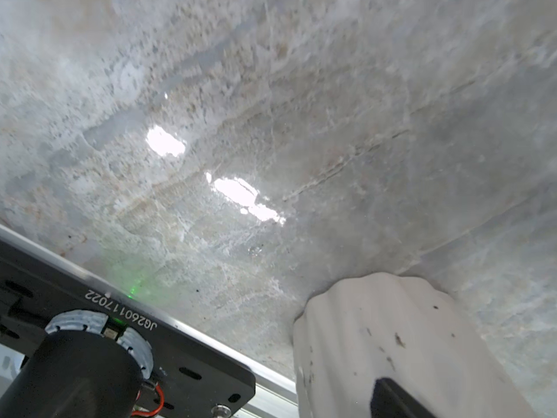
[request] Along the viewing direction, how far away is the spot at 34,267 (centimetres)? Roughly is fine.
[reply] Approximately 14 cm.
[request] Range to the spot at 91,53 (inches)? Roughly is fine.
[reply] 4 in from the camera.
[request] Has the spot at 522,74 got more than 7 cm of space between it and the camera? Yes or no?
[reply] Yes.
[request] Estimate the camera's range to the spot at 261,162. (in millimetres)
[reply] Around 127 mm.
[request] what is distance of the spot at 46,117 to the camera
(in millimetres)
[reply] 112 mm from the camera.
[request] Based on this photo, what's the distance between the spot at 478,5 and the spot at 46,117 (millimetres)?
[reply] Best guess: 165 mm.
